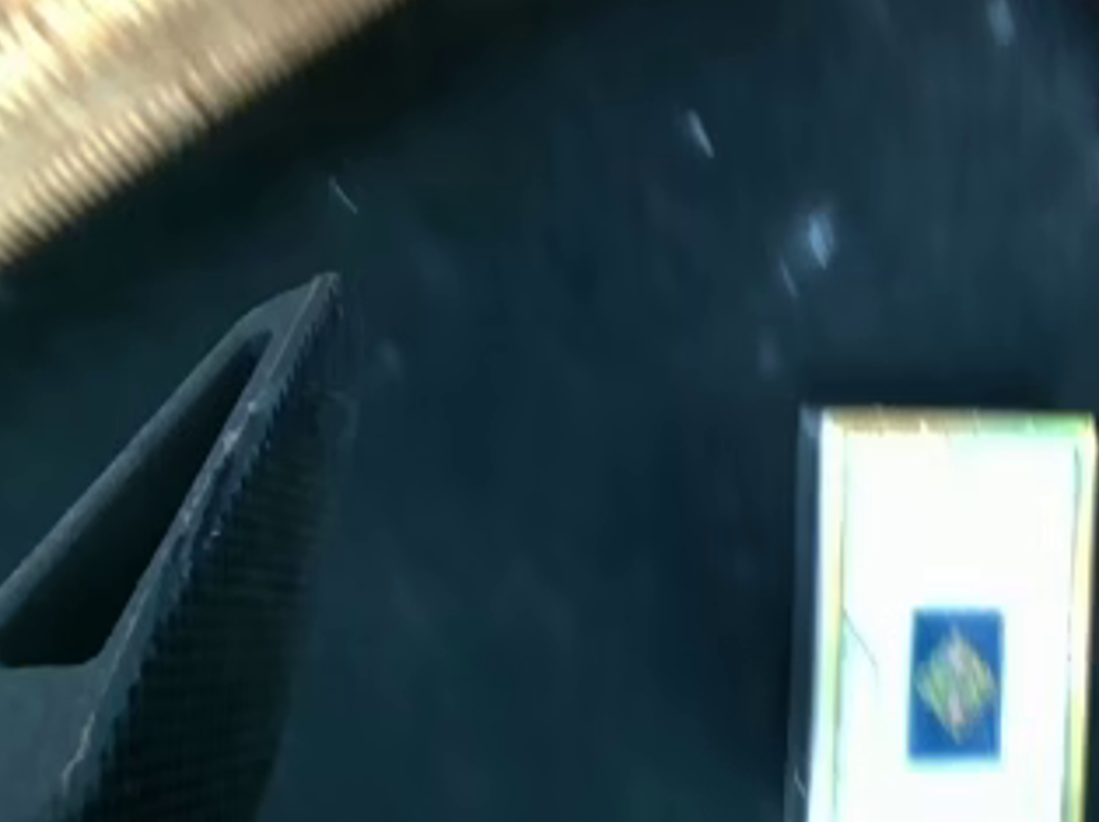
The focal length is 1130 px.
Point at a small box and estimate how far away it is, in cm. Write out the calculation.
Pixel: (946, 491)
Edges: (797, 644), (1087, 656)
Size in the image = √((1087 - 797)² + (656 - 644)²) = 290 px
Real size ≈ 6.2 cm
Depth = focal length · real size / size in the image = 1130 · 6.2 / 290 = 24.2 cm
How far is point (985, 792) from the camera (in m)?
0.235
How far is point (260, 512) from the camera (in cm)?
9.5
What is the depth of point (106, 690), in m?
0.073
